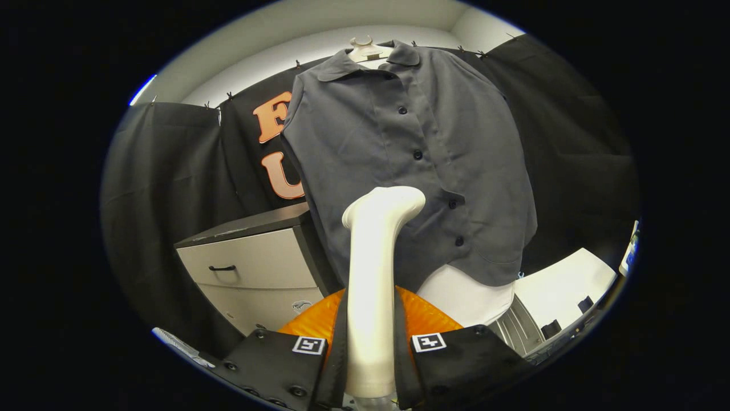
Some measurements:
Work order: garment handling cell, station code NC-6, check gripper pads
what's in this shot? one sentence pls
A gripper holds a cream-white plastic handheld tool in front of a dark grey button-up garment on a hanger, with black curtains, orange letters and a drawer unit behind.
I'd like the distance from the camera to the shirt at (399, 160). Use centimeters. A rough figure will do.
approx. 31 centimetres
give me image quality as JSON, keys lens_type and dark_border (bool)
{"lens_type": "fisheye", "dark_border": true}
distance camera the point at (251, 268)
Use centimeters. A rough figure will do.
approx. 37 centimetres
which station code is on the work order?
The station code is NC-6.
distance from camera to the steamer at (373, 274) (centimeters)? A rough figure will do.
approx. 11 centimetres
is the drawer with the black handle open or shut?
The drawer is shut.
